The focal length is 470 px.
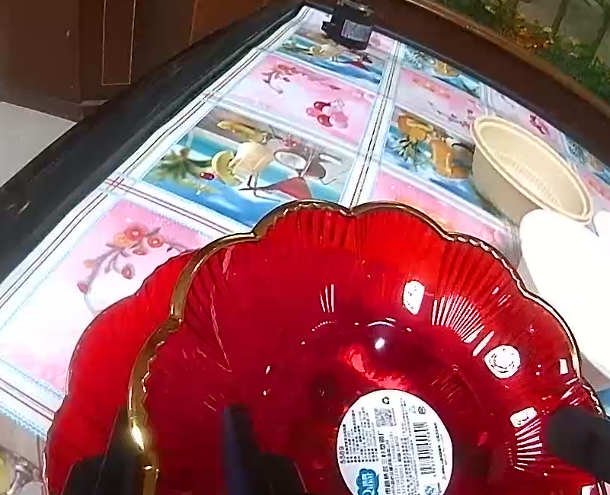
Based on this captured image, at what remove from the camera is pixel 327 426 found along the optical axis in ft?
0.461

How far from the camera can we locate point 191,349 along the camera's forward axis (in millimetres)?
120

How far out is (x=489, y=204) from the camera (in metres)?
0.415

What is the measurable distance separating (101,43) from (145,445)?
5.235 feet

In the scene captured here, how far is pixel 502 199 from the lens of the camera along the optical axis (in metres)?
0.394

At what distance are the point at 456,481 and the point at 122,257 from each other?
198 millimetres

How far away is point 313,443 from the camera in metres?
0.136

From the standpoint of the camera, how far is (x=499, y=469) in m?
0.148

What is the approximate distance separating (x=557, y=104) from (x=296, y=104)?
1212 mm

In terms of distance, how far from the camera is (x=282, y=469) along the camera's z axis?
9.0cm

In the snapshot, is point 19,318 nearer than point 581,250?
Yes

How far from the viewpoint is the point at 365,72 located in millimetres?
542

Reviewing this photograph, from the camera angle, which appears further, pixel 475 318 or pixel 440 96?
pixel 440 96

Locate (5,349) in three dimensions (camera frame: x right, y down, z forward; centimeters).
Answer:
(-13.6, 4.6, 18.1)

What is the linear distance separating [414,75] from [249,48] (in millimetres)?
233

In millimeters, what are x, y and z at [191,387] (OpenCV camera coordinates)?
(-29, 36, 116)

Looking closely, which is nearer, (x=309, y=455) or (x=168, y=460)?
(x=168, y=460)

